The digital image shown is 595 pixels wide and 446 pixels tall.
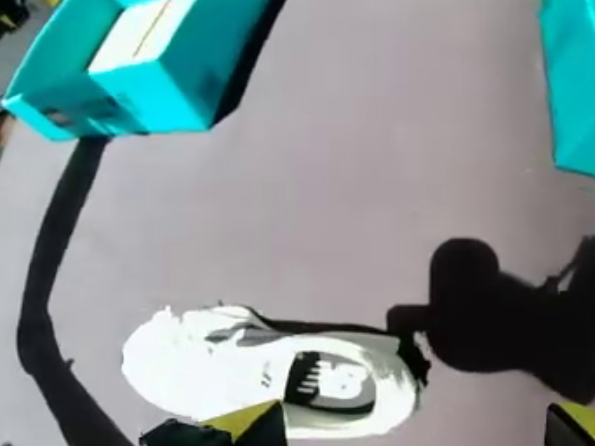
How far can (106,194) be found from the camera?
463 mm

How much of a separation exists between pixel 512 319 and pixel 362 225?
0.18 meters

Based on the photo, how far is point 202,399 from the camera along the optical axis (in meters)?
0.27

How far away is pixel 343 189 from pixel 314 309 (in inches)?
4.96

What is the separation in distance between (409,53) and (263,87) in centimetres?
18.7

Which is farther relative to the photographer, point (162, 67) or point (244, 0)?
point (244, 0)

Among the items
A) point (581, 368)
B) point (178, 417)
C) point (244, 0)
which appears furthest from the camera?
point (244, 0)

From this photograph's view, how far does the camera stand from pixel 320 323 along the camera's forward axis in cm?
34.6

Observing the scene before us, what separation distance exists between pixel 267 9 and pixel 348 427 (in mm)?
548

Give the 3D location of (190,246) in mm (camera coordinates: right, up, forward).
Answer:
(-123, -23, 404)

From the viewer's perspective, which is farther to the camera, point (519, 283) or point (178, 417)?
point (178, 417)

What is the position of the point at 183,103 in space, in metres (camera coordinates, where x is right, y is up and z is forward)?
(-0.136, 0.134, 0.391)

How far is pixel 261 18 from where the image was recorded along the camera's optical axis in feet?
1.62

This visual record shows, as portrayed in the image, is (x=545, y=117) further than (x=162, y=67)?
Yes

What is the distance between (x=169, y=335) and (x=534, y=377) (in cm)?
35.2

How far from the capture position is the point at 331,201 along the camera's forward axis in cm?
37.9

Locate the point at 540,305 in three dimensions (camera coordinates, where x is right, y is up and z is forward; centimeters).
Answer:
(23.7, -7.9, 29.7)

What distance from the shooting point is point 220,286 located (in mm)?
382

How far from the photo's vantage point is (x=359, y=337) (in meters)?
0.33

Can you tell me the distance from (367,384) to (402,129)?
0.875 feet

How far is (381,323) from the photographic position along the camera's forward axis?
0.33 metres

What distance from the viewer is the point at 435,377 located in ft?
1.00

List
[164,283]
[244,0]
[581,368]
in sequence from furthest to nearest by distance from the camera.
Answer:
[244,0], [164,283], [581,368]
